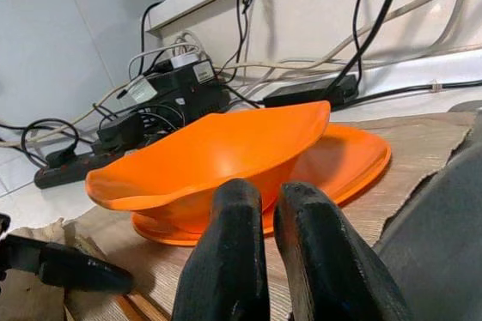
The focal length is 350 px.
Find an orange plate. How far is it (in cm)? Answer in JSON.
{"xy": [349, 157], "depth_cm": 27.3}
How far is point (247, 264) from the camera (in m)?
0.062
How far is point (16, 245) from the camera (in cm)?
20.2
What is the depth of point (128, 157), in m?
0.325
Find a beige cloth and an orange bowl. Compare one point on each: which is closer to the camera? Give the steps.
Beige cloth: pixel (422, 140), depth: about 27.5 cm
Orange bowl: pixel (204, 153), depth: about 34.7 cm
Depths: 27.5 < 34.7
Answer: beige cloth
